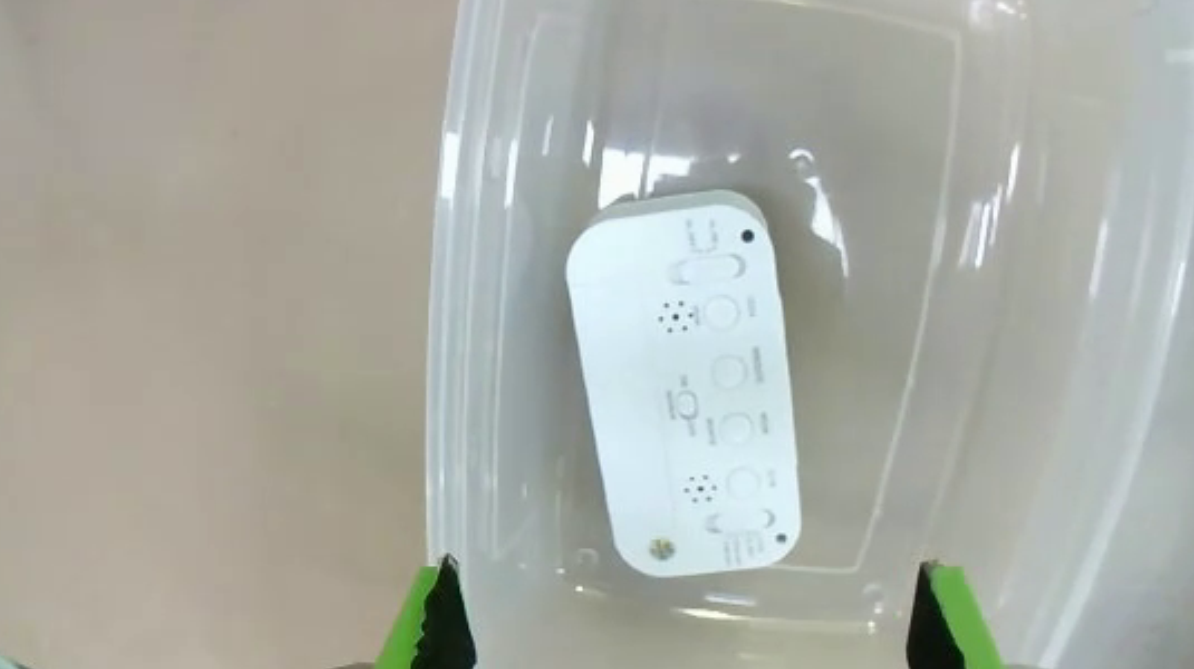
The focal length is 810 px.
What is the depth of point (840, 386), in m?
0.326
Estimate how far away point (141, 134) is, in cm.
31.7
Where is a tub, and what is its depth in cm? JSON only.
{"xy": [489, 246], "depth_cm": 23.2}
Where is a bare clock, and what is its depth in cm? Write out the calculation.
Location: (704, 389)
Edge pixels: (660, 199), (717, 572)
Apparent size = √((717 - 660)² + (572 - 199)²) = 377 px
Actual size ≈ 13.9 cm
Depth = focal length · actual size / apparent size = 810 · 13.9 / 377 = 29.9 cm
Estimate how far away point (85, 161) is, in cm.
32.3
